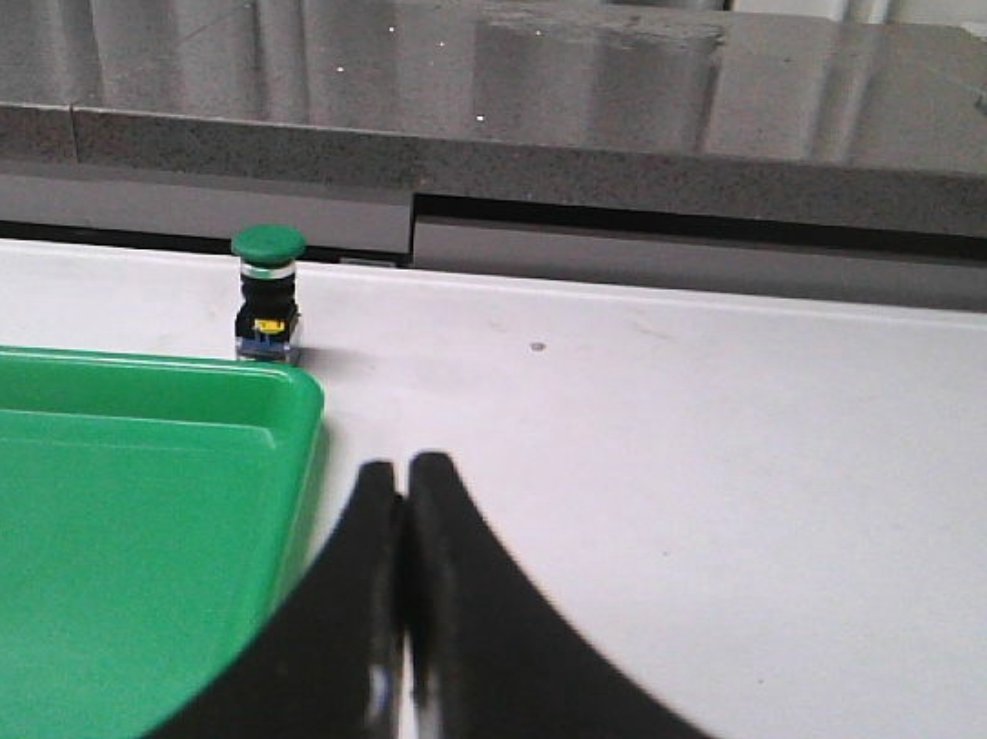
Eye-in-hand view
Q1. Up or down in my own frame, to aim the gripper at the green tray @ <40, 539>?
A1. Down.

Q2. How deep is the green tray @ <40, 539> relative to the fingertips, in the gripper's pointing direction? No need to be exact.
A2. Roughly 21cm.

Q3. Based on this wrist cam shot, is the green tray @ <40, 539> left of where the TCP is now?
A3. Yes.

